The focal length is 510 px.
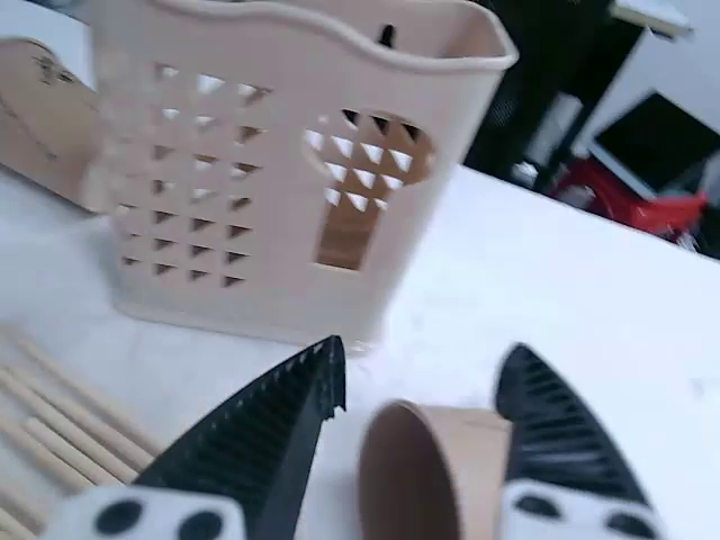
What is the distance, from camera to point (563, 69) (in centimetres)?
55.4

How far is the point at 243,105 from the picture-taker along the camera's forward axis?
18.1 cm

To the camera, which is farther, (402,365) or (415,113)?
(402,365)

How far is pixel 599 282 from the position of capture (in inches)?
14.93

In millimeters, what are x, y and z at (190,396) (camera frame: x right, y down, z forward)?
(-82, 57, 232)

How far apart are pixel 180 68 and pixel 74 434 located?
0.492ft

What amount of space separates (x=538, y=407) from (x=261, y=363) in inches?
7.16

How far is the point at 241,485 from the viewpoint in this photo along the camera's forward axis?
0.083 meters

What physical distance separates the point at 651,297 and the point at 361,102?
1.000ft

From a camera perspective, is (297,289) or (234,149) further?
(297,289)

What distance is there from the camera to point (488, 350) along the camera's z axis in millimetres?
302

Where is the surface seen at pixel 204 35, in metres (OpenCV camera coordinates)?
(-0.054, -0.076, 0.165)

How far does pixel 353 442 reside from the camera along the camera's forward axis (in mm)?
233

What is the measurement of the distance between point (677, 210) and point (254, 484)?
1.185 metres

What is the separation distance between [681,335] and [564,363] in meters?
0.111

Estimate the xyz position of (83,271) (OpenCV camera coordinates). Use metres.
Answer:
(-0.155, 0.001, 0.274)

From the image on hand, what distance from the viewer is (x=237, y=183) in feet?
0.673

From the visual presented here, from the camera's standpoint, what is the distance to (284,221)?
0.716ft

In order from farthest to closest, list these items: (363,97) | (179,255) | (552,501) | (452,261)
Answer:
(452,261)
(179,255)
(363,97)
(552,501)

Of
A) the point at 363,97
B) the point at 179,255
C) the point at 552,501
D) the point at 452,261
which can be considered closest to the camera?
the point at 552,501

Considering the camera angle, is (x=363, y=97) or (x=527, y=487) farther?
(x=363, y=97)

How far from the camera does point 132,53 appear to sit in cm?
17.0

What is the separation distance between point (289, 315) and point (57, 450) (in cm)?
11.2
